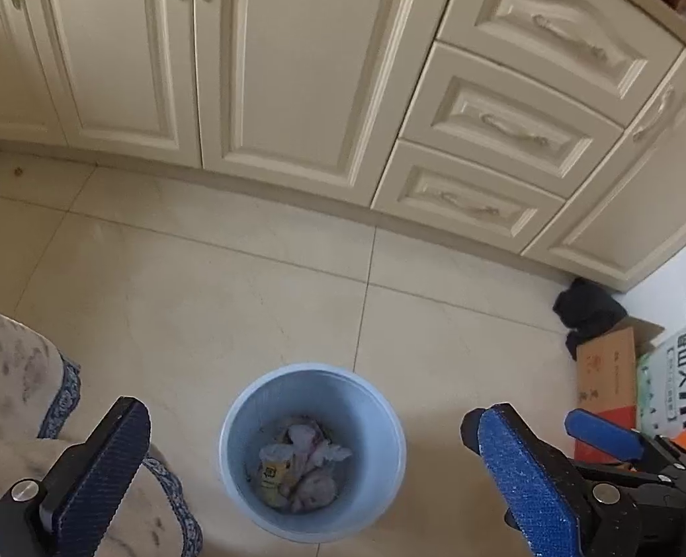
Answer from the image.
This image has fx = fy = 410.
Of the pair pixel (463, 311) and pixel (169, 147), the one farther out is pixel (463, 311).
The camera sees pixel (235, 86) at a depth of 65 cm.
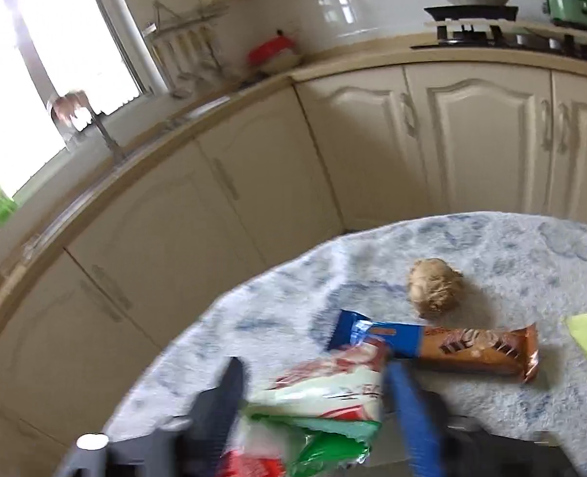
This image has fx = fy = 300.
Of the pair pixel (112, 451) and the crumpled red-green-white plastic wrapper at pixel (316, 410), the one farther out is the crumpled red-green-white plastic wrapper at pixel (316, 410).
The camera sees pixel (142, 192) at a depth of 63 cm.
